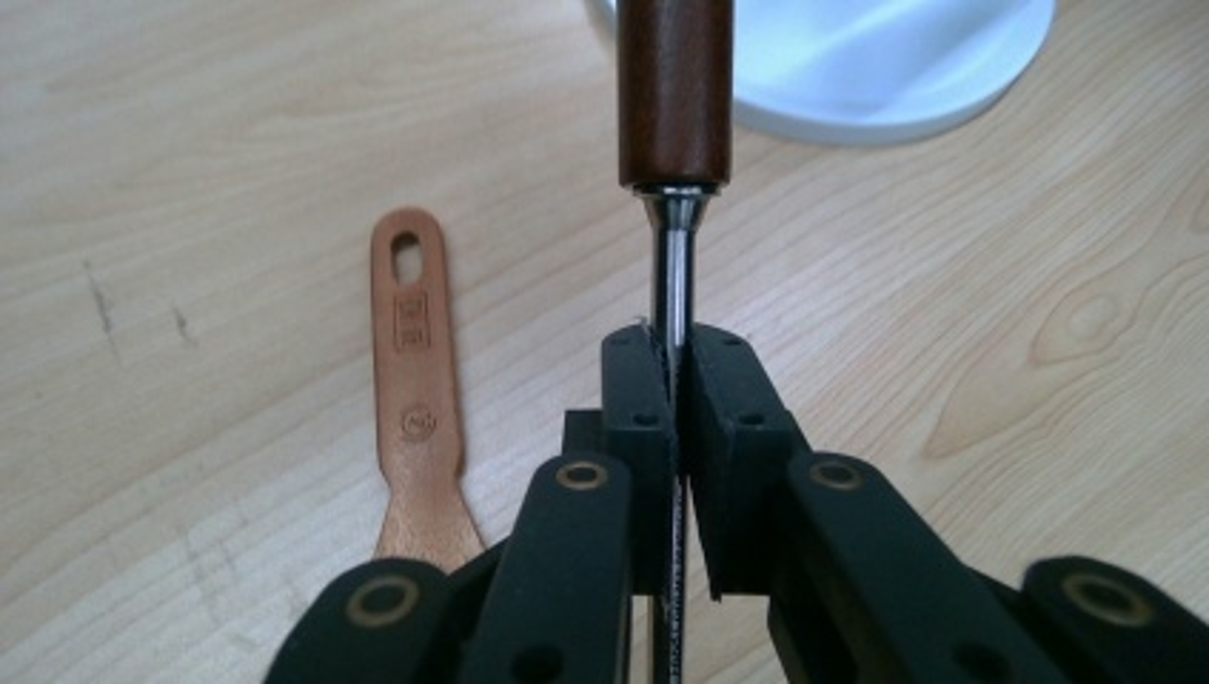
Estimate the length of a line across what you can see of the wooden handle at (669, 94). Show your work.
Real size ≈ 1.7 cm
Edges: (620, 94), (731, 94)
Size in pixels = 731 − 620 = 111 px
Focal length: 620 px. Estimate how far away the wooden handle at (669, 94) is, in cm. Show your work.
Distance = focal length × real size / size in pixels = 620 × 1.7 / 111 = 9.5 cm
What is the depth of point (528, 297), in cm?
21.4
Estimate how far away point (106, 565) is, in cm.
17.8
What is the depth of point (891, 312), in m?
0.221
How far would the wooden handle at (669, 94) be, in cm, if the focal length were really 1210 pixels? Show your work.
Distance = focal length × real size / size in pixels = 1210 × 1.7 / 111 = 18.5 cm
